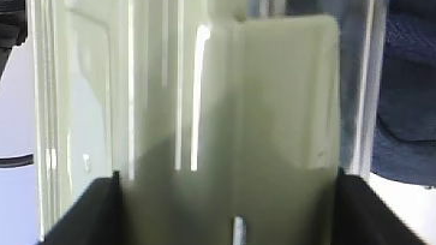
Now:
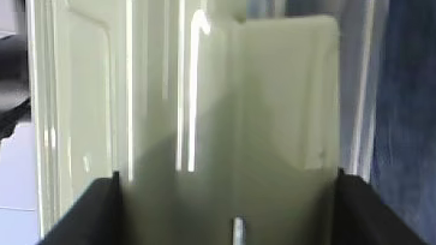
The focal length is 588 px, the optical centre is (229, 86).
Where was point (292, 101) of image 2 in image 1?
moved
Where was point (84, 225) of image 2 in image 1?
on the gripper
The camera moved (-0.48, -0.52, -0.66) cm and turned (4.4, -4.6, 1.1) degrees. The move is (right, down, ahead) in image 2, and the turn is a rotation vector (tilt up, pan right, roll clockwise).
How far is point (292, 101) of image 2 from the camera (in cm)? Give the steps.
Match in image 1: it moved, so can't triangulate
Depth by eye ≈ 9.7 cm
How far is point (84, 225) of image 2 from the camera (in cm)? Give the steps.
Match in image 1: it moves with the camera, so can't triangulate
Depth by eye ≈ 9.3 cm
